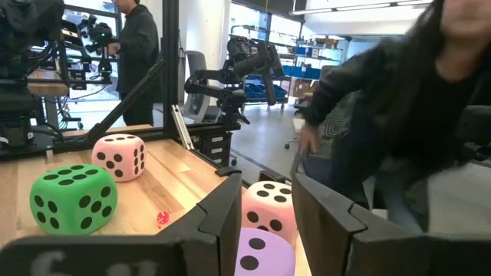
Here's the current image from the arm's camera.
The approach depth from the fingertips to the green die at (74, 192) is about 18 centimeters.
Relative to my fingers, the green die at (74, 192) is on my left.
